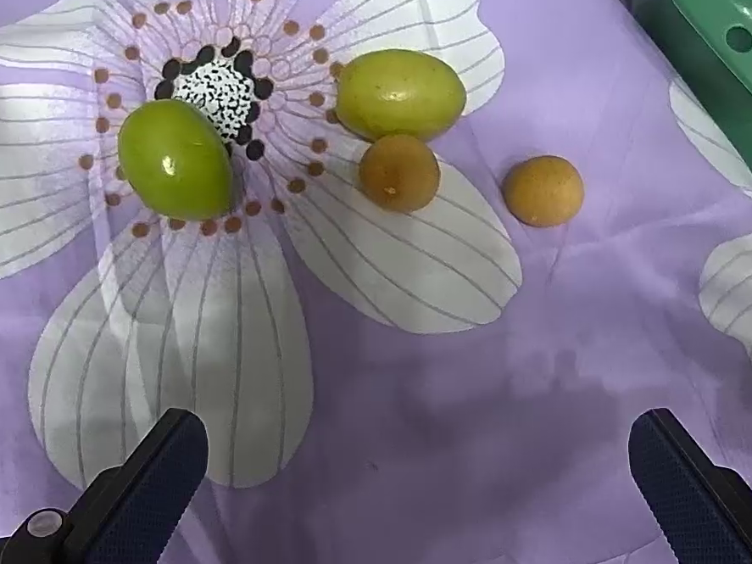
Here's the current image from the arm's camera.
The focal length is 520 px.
The brown fruit seen at (397, 172) is approximately 2.7 cm in width.
For the green fruit seen at (174, 160) versus the yellow-green fruit seen at (400, 92), the deeper object is the yellow-green fruit.
In camera coordinates, the brown fruit seen at (397, 172) has a depth of 16.3 cm.
Seen from the camera, the purple floral cloth seen at (425, 362) lies at a depth of 16.0 cm.
